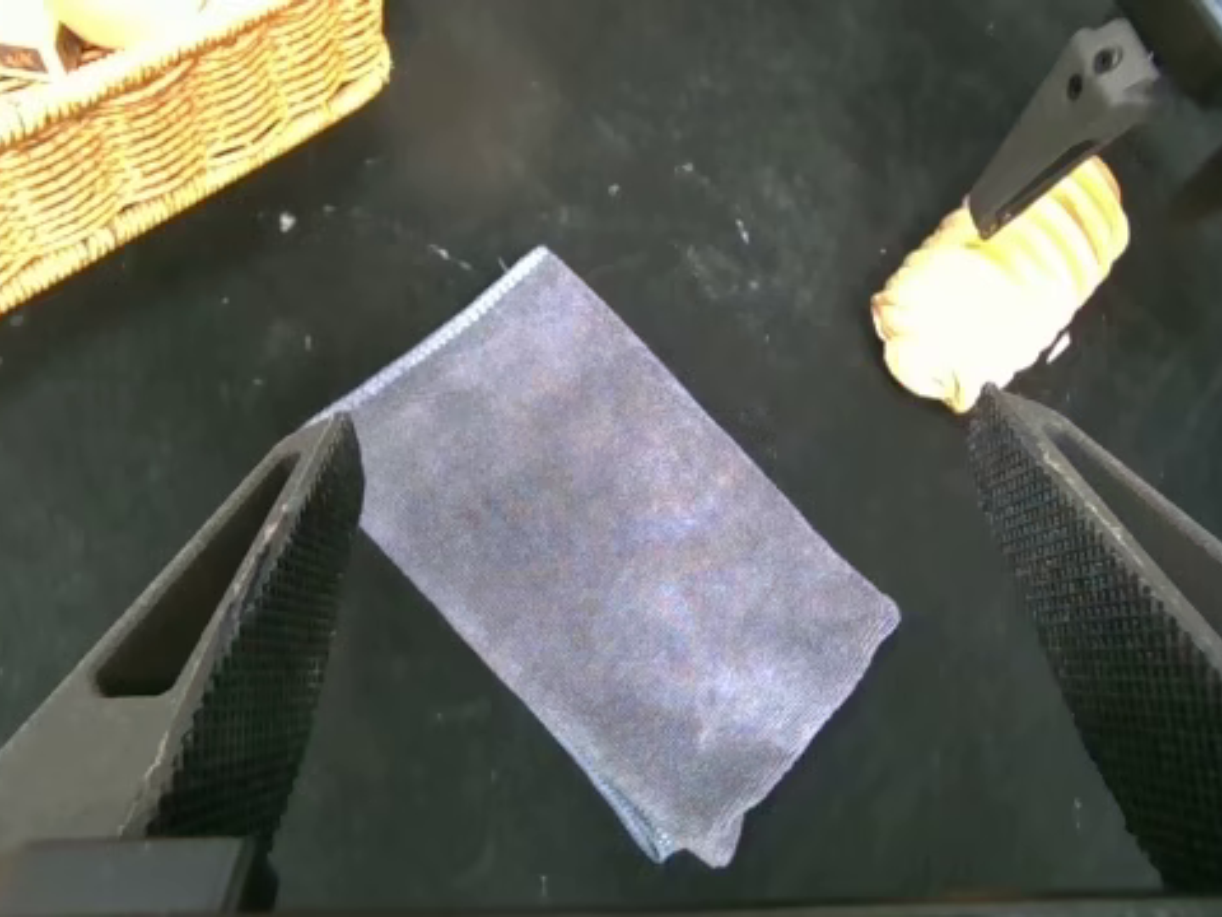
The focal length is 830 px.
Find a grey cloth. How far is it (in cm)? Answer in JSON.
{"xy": [576, 513], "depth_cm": 26.5}
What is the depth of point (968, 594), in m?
0.30
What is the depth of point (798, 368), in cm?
31.6
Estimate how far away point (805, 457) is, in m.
0.30
